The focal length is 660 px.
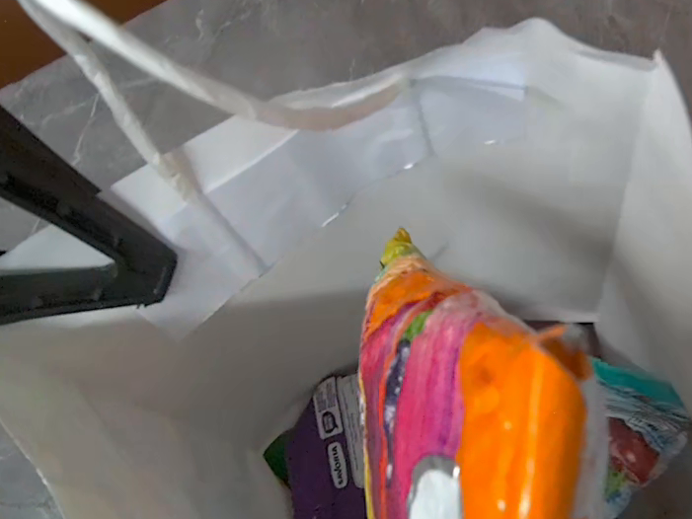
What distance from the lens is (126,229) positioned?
194mm

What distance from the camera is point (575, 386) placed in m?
0.069

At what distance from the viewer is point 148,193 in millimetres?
198

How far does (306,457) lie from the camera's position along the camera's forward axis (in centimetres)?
35.1

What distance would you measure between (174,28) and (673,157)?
1.602 feet

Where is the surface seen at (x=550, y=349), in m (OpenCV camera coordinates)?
(0.023, 0.009, 0.071)

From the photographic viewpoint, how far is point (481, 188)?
23.2 centimetres

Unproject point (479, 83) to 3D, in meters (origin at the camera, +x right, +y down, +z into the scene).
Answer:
(0.039, -0.045, 0.189)

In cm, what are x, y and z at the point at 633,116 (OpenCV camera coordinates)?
(8.0, -3.7, 17.8)

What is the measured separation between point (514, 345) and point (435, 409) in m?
0.017

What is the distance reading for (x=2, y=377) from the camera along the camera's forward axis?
198 mm

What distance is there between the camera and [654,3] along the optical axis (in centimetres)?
49.6

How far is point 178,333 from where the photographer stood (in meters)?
0.226

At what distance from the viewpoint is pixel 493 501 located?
0.070m

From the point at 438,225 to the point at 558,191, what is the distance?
0.047 meters
